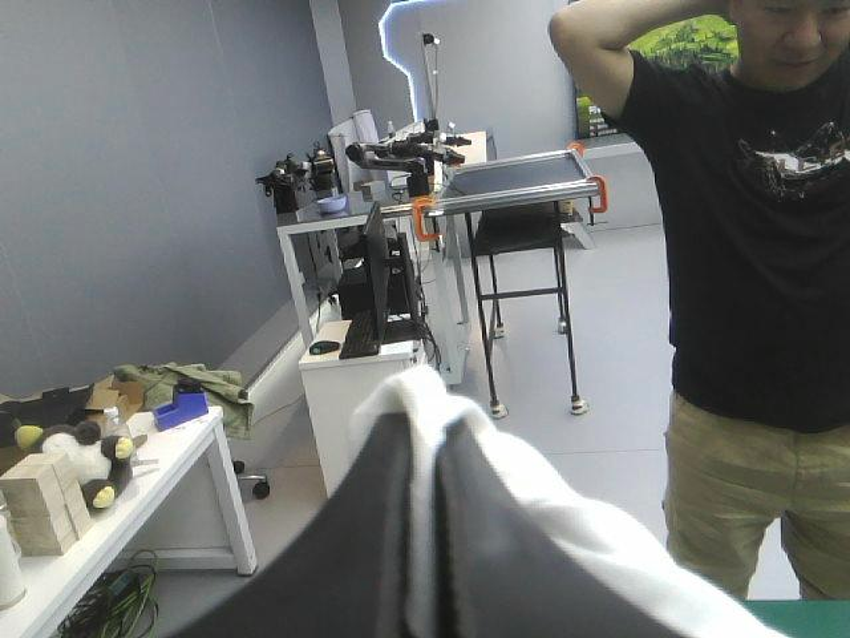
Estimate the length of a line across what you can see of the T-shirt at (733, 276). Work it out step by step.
Physical size ≈ 51.1 cm
Opposite edges: (733, 77), (733, 416)
Size in the image = 416 - 77 = 339 px
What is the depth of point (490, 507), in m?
0.08
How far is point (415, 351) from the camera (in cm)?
241.1
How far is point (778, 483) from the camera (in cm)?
105.4
